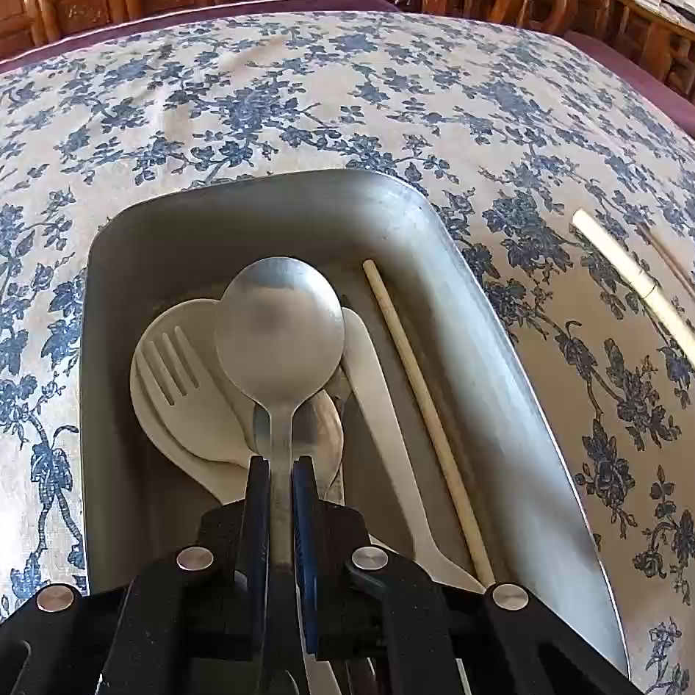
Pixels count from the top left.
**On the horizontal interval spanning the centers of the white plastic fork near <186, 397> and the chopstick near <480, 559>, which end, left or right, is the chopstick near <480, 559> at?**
Right

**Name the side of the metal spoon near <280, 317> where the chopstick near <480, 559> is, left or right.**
Right

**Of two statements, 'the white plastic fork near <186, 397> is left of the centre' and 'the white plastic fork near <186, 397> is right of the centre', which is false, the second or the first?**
The second

